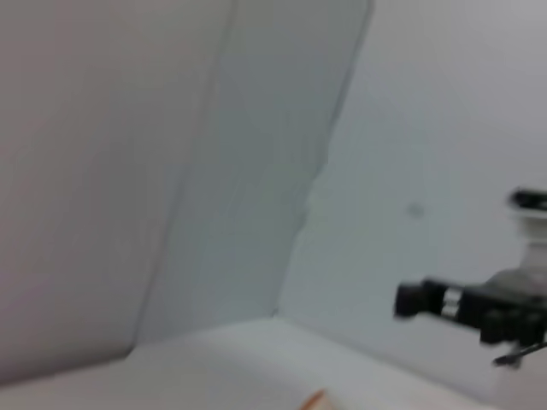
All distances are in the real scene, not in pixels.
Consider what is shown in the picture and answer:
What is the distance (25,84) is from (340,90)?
659mm

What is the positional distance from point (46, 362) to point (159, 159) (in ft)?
0.839

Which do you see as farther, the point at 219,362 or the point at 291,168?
the point at 291,168

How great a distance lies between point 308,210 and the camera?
3.348 ft

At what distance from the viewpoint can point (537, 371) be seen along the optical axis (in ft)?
2.720

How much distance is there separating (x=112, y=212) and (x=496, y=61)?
69.1 centimetres

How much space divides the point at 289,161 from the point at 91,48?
0.458m

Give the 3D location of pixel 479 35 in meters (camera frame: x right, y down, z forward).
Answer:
(0.368, -0.299, 0.914)

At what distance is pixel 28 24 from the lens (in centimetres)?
44.4

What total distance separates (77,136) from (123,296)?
216 mm

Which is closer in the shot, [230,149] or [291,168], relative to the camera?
[230,149]

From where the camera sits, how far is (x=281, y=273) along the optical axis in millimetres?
1008

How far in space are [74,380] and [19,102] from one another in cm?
28.6

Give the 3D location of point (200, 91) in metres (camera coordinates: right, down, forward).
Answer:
(-0.084, -0.145, 0.652)

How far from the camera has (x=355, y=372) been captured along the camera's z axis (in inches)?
32.02

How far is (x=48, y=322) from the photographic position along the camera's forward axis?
55.1 centimetres

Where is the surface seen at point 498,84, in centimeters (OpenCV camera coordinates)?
(39.0, -20.7, 89.0)

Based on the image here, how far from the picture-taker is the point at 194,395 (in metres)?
0.584

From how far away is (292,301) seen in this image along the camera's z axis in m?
1.016

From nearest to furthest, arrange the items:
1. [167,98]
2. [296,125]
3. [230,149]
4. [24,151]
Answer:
[24,151]
[167,98]
[230,149]
[296,125]

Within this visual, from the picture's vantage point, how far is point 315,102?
3.049 ft

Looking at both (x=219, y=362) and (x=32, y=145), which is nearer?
(x=32, y=145)

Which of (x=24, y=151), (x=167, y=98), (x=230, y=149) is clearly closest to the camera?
(x=24, y=151)
